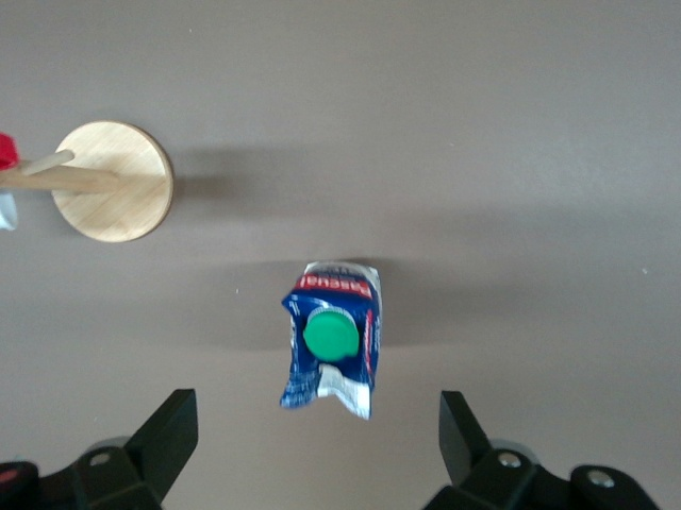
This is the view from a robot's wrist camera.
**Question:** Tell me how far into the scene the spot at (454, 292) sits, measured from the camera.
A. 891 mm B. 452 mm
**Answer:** B. 452 mm

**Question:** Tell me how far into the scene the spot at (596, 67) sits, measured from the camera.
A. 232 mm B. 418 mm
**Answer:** B. 418 mm

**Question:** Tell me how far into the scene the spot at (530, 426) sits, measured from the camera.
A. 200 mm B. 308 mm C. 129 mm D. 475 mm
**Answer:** D. 475 mm

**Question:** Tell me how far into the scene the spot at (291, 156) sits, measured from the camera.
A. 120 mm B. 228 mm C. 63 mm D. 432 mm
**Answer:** D. 432 mm

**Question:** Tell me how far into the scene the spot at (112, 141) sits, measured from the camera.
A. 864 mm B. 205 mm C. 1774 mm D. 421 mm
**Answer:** D. 421 mm

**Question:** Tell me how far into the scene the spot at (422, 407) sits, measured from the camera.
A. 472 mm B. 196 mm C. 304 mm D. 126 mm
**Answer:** A. 472 mm

